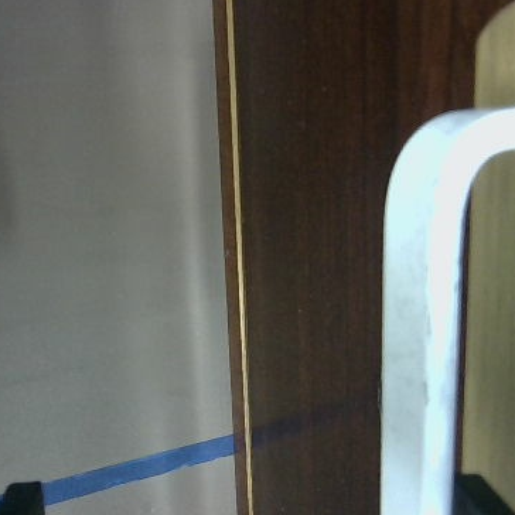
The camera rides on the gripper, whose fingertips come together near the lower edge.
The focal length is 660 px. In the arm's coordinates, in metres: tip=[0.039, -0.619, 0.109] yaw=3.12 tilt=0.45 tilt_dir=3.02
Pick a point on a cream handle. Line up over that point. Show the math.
Cream handle: pixel (422, 338)
Where the gripper would land: (99, 364)
Gap right in the image: about 0.014 m
Gap up in the image: about 0.048 m
Image right, in the arm's axes = (cos(yaw), sin(yaw)) = (cos(3.12), sin(3.12)) = (-1.000, 0.022)
Image up, in the arm's axes = (-sin(yaw), cos(yaw)) = (-0.022, -1.000)
Move = gap right * image right + gap up * image up = 0.014 * (-1.000, 0.022) + 0.048 * (-0.022, -1.000) = (-0.015, -0.048) m
New position = tip + move = (0.039, -0.619) + (-0.015, -0.048) = (0.024, -0.667) m
Length of the move = sqrt((-0.015)^2 + (-0.048)^2) = 0.050 m
Lined up before the move (within 0.02 m)? 0.050 >= 0.02, so no
